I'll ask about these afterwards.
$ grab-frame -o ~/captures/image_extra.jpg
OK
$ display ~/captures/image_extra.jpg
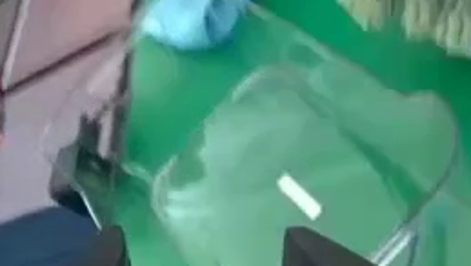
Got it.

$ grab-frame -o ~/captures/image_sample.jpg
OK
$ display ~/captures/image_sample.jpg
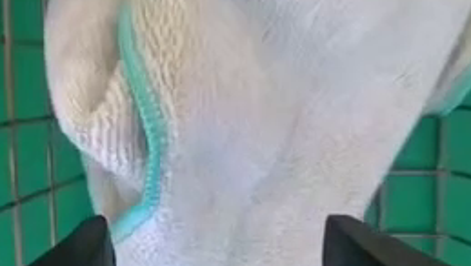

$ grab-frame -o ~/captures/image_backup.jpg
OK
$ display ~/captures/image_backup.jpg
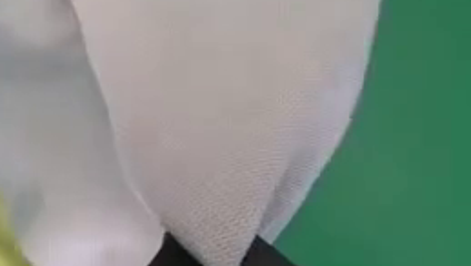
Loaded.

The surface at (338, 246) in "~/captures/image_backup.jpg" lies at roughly 276 mm from the camera.
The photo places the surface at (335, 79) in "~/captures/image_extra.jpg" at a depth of 428 mm.
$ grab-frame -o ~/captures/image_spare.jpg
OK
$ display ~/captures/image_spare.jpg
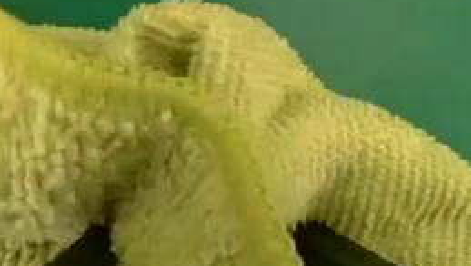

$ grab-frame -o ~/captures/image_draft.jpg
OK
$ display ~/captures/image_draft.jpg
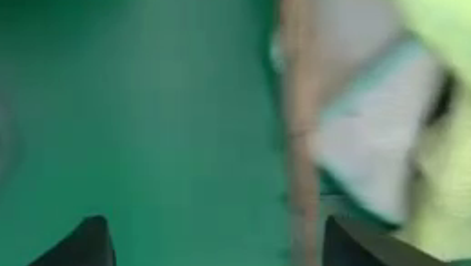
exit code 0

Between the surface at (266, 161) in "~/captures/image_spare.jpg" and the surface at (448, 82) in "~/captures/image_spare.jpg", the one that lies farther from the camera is the surface at (448, 82) in "~/captures/image_spare.jpg".
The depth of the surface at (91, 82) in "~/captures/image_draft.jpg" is 288 mm.
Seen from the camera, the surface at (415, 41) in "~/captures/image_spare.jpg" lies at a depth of 113 mm.
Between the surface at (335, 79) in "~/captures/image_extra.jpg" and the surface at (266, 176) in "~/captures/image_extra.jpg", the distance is 83 mm.
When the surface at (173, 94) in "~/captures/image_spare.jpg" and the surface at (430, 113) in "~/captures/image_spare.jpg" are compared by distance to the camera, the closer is the surface at (173, 94) in "~/captures/image_spare.jpg".
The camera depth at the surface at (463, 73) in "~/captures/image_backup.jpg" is 271 mm.
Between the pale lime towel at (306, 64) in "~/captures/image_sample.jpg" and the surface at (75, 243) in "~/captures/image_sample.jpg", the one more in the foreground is the surface at (75, 243) in "~/captures/image_sample.jpg".
